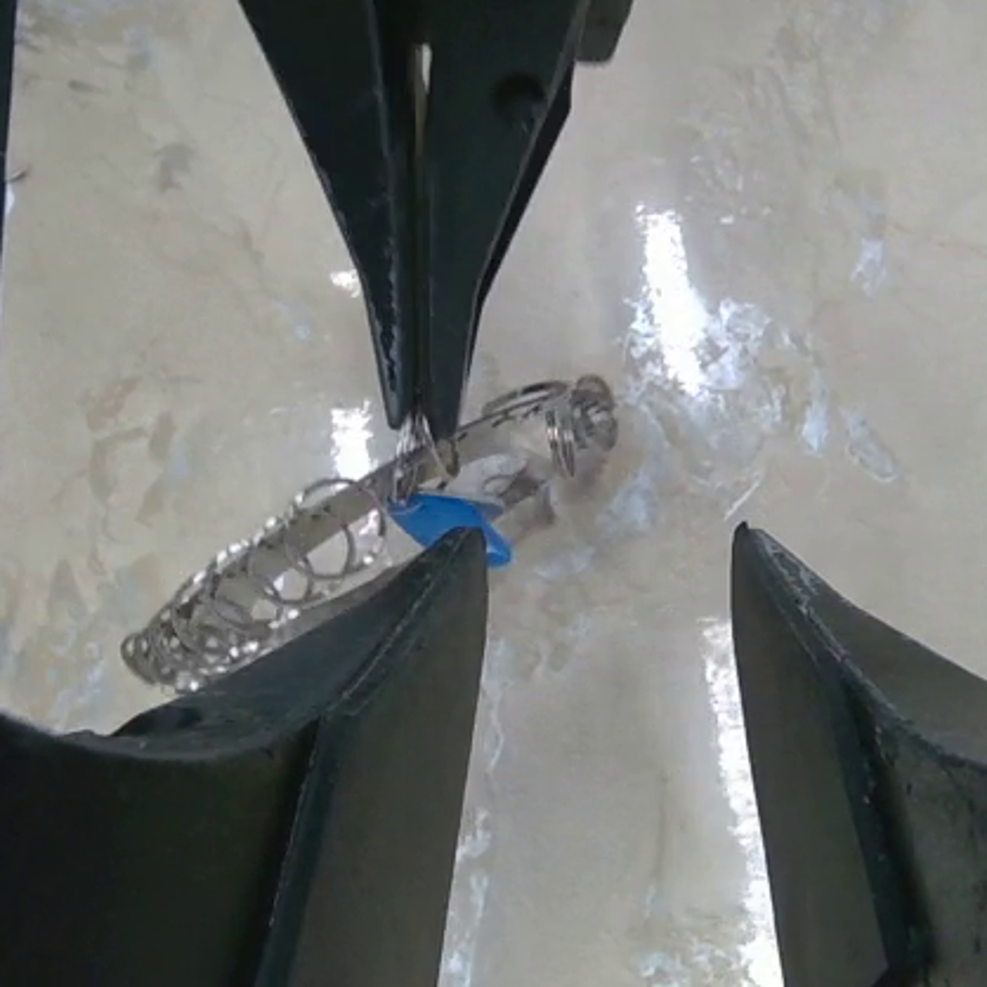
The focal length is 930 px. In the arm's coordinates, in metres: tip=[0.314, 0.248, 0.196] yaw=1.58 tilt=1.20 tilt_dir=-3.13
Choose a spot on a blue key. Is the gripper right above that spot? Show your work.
Blue key: at (423, 515)
Going straight down, the gripper lands at: (611, 652)
Gap right in the image: about -0.040 m
Gap up in the image: about 0.016 m
Image right, in the arm's axes = (cos(yaw), sin(yaw)) = (cos(1.58), sin(1.58)) = (-0.009, 1.000)
Image up, in the arm's axes = (-sin(yaw), cos(yaw)) = (-1.000, -0.009)
Move = gap right * image right + gap up * image up = -0.040 * (-0.009, 1.000) + 0.016 * (-1.000, -0.009) = (-0.016, -0.040) m
Goal = tip + move = (0.314, 0.248) + (-0.016, -0.040) = (0.298, 0.208) m
Length of the move = sqrt((-0.016)^2 + (-0.040)^2) = 0.043 m
Lined up (within 0.02 m)? 0.043 >= 0.02, so no
